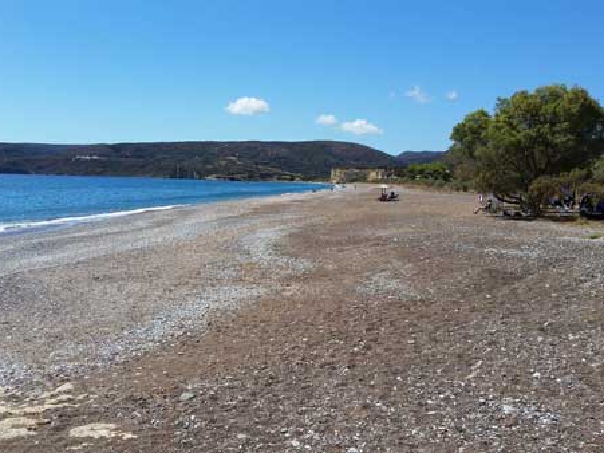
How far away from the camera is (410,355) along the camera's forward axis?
8.96m

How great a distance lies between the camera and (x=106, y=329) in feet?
37.3

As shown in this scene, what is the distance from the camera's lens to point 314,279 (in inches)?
617

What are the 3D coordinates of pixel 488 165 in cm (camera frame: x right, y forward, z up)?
(986, 3295, 323)

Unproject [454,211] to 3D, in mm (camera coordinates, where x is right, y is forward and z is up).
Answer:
(9934, 40401, 1002)

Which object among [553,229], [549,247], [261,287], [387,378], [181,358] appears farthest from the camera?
[553,229]

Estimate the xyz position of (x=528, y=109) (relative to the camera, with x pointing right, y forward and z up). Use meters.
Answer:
(11.84, 32.63, 6.14)

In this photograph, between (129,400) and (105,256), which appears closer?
(129,400)

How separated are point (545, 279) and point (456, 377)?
263 inches

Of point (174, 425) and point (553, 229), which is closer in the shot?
point (174, 425)

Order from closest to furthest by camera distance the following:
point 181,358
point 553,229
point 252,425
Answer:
point 252,425 → point 181,358 → point 553,229

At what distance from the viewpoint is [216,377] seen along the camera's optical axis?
8363mm

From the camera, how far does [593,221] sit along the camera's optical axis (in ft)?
94.0

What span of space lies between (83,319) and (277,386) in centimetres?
591

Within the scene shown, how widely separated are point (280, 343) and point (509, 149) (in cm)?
2533

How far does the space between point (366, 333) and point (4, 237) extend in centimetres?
2559

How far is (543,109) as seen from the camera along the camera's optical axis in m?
32.3

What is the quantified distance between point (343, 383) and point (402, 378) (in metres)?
0.77

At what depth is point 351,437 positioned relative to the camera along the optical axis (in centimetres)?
619

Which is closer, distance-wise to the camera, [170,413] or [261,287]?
[170,413]

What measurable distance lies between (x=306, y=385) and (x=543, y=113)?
28.5 metres

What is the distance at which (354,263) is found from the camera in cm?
1771

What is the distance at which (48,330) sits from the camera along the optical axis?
37.5 feet
